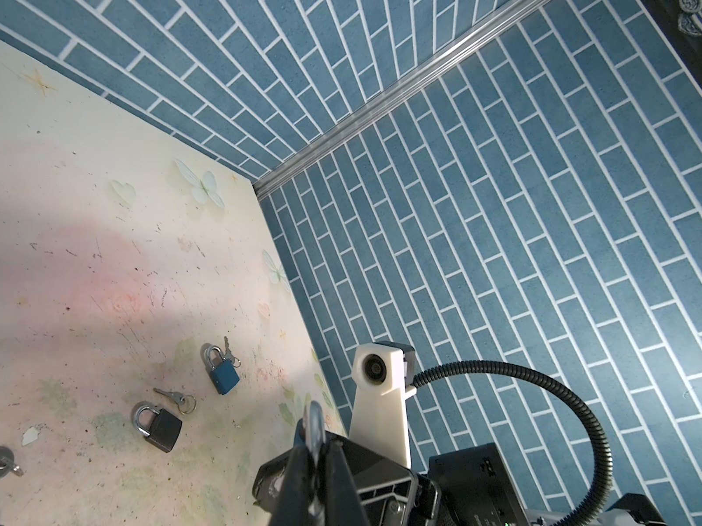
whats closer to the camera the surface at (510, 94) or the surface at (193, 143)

The surface at (193, 143)

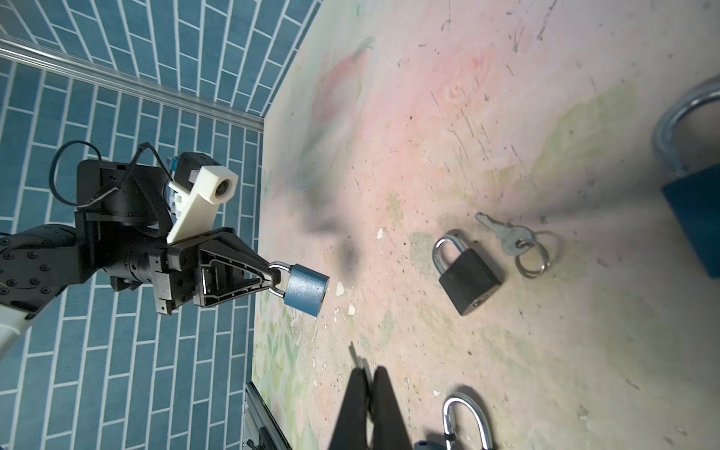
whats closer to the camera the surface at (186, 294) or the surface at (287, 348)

The surface at (186, 294)

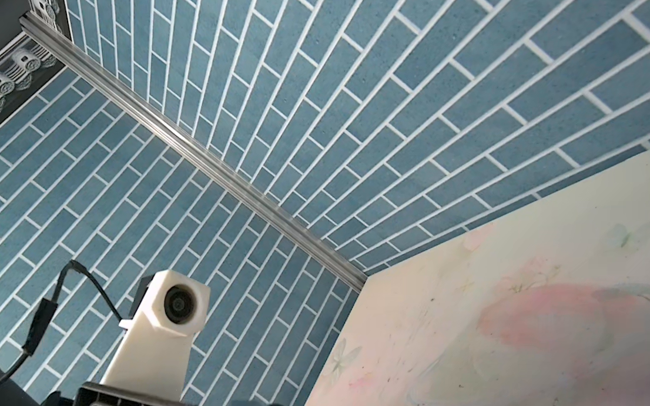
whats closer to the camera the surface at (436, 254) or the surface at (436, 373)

The surface at (436, 373)

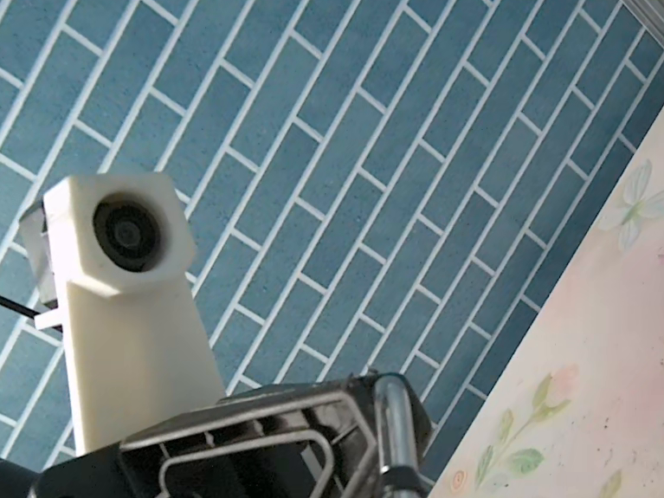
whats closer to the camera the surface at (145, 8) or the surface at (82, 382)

The surface at (82, 382)

